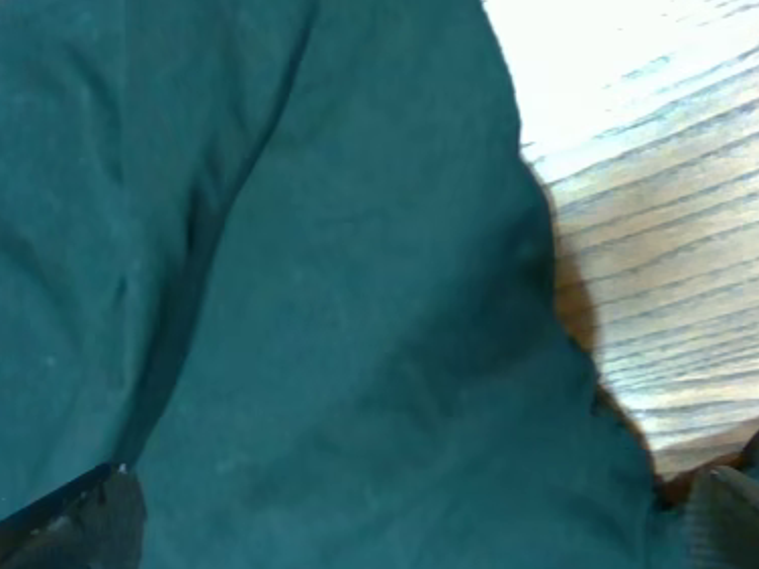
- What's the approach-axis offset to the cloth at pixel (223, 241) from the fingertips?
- Looks like 0.196 metres.
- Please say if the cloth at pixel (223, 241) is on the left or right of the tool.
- I'm going with left.
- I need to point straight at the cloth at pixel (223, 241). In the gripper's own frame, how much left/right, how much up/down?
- Move the gripper 0.085 metres to the left and 0.042 metres down.
